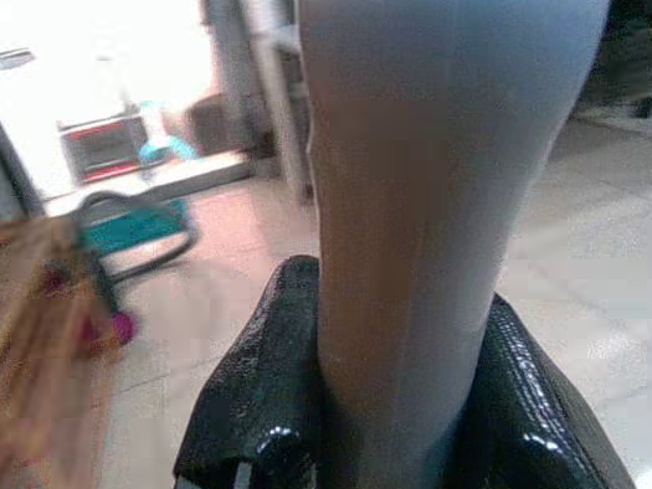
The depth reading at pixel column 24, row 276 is 36.4 inches.
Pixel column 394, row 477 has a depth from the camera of 2.6 inches.
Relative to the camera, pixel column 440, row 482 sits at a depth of 2.8 inches.
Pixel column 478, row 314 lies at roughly 2.2 inches from the camera.
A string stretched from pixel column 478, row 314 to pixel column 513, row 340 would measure 0.5 inches.
